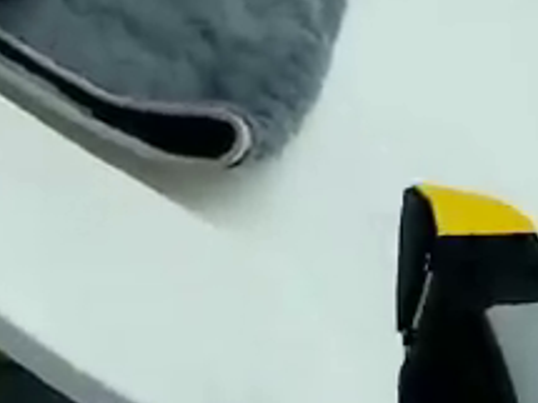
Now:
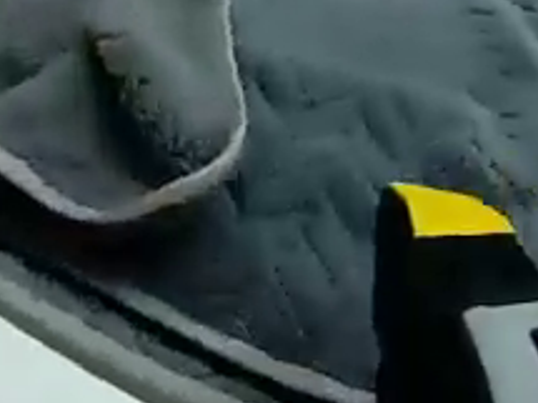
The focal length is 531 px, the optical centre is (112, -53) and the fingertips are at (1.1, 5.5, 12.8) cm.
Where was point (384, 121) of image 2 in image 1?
out of view
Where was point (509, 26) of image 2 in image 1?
out of view
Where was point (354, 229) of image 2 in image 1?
[130, 31]
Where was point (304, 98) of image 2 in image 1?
out of view
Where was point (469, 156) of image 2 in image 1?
[214, 16]
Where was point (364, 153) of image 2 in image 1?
[150, 0]
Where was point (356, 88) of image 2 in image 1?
out of view
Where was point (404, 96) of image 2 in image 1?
out of view
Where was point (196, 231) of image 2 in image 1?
[32, 3]
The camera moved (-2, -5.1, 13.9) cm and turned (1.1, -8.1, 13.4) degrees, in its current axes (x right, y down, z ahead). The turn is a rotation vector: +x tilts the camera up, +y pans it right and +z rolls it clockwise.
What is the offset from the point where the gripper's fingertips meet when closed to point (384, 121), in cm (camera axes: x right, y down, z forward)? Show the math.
Match in image 1: out of view, so can't triangulate
Depth ≈ 18.2 cm
Right of the camera ≈ 10.7 cm
Down from the camera ≈ 6.9 cm
From the fingertips = (right, down, depth) − fingertips = (10.7, 6.9, 18.2) − (1.1, 5.5, 12.8) = (9.6, 1.4, 5.4) cm
Would closing now pinch that exact spot? no
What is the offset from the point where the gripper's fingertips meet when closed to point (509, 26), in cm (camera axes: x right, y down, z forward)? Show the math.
Match in image 1: out of view, so can't triangulate
Depth ≈ 23.8 cm
Right of the camera ≈ 22.6 cm
Down from the camera ≈ 4.5 cm
From the fingertips = (right, down, depth) − fingertips = (22.6, 4.5, 23.8) − (1.1, 5.5, 12.8) = (21.5, -1.0, 11.0) cm
Would closing now pinch that exact spot? no
